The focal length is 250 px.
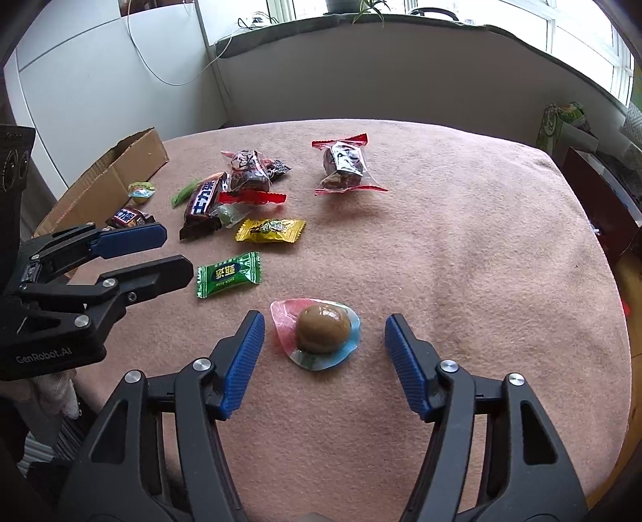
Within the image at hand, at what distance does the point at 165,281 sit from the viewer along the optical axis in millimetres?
107

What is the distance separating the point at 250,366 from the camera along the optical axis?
92mm

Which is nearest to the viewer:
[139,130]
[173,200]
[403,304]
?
[403,304]

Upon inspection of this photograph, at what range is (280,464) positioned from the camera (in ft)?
0.274

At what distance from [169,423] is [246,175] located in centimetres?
18.1

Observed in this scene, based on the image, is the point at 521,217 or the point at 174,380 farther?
the point at 521,217

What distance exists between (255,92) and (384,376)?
854mm

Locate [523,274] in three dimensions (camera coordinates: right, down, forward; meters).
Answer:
(0.137, 0.014, 0.126)

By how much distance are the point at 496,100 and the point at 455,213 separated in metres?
0.665

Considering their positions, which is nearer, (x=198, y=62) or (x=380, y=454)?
(x=380, y=454)

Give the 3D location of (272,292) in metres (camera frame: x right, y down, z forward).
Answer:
(-0.030, 0.024, 0.147)

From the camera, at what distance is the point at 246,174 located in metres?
0.180

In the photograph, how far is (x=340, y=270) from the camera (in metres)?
0.152

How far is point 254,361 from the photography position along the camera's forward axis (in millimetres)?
98

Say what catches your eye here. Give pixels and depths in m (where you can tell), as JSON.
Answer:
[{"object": "packed brown egg", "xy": [321, 333], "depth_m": 0.112}, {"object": "white cupboard", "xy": [100, 80]}]

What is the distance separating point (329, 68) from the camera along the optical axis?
1.850 feet

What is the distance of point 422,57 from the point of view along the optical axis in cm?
47.0

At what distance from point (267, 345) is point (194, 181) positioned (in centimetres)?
21.4
